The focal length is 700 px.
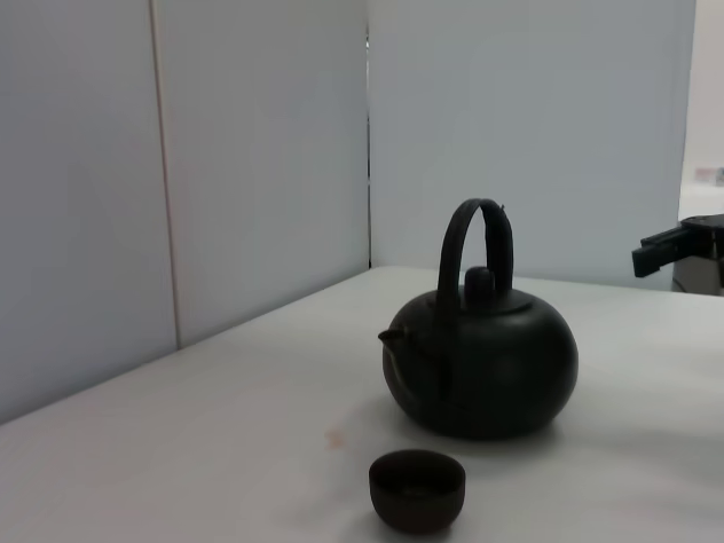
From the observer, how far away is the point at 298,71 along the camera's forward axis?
0.797 metres

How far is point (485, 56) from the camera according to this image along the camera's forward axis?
86.2cm

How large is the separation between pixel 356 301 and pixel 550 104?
1.083 ft

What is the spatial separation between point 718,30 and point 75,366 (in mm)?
2089

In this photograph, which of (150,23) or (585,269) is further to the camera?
(585,269)

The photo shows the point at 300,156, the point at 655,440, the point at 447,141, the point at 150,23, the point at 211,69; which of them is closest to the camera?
the point at 655,440

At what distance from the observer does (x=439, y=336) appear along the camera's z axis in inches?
17.57

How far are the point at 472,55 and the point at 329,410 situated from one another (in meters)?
0.532

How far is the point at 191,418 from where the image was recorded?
51.7cm

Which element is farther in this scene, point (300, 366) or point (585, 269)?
point (585, 269)

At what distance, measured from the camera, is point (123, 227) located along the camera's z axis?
23.56 inches

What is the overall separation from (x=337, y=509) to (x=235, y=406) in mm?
170

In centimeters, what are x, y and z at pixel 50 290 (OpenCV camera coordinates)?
(-24.2, 1.5, 54.5)

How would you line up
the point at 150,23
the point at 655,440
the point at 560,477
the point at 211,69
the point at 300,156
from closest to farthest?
the point at 560,477 → the point at 655,440 → the point at 150,23 → the point at 211,69 → the point at 300,156

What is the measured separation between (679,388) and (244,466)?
0.337 metres

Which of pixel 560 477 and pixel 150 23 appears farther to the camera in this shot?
pixel 150 23

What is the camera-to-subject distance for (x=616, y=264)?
854 mm

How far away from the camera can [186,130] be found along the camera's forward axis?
652 millimetres

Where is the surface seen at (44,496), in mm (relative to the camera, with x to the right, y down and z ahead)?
(-189, 134, 416)

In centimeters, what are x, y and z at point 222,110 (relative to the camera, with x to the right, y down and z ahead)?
(-13.8, -16.0, 69.2)

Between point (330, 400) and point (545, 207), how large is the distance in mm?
455

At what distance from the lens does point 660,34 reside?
0.773 m

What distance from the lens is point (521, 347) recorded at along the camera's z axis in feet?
1.464
